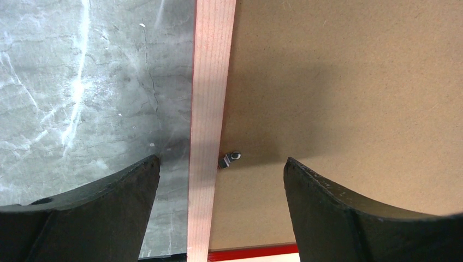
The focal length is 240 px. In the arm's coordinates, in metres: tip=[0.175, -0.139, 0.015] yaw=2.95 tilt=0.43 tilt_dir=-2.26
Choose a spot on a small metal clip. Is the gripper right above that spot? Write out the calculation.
Small metal clip: at (232, 156)
Spot straight below the gripper: (220, 156)
Error right in the image ≈ 0.009 m
Error up in the image ≈ -0.002 m
Image right, in the arm's axes = (cos(yaw), sin(yaw)) = (cos(2.95), sin(2.95)) = (-0.982, 0.190)
Image up, in the arm's axes = (-sin(yaw), cos(yaw)) = (-0.190, -0.982)
Move = error right × image right + error up × image up = 0.009 × (-0.982, 0.190) + (-0.002) × (-0.190, -0.982) = (-0.008, 0.004) m
Target = tip + move = (0.175, -0.139) + (-0.008, 0.004) = (0.167, -0.135) m
Distance to move = √((-0.008)² + 0.004²) = 0.009 m
Lined up (within 0.02 m)? 0.009 < 0.02, so yes
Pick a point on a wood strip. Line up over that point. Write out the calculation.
Wood strip: at (214, 10)
Spot straight below the gripper: (220, 156)
Error right in the image ≈ -0.001 m
Error up in the image ≈ 0.084 m
Image right, in the arm's axes = (cos(yaw), sin(yaw)) = (cos(2.95), sin(2.95)) = (-0.982, 0.190)
Image up, in the arm's axes = (-sin(yaw), cos(yaw)) = (-0.190, -0.982)
Move = error right × image right + error up × image up = -0.001 × (-0.982, 0.190) + 0.084 × (-0.190, -0.982) = (-0.015, -0.083) m
Target = tip + move = (0.175, -0.139) + (-0.015, -0.083) = (0.160, -0.222) m
Distance to move = √((-0.015)² + (-0.083)²) = 0.084 m
Lined up to begin with (within 0.02 m)? 0.084 ≥ 0.02, so no
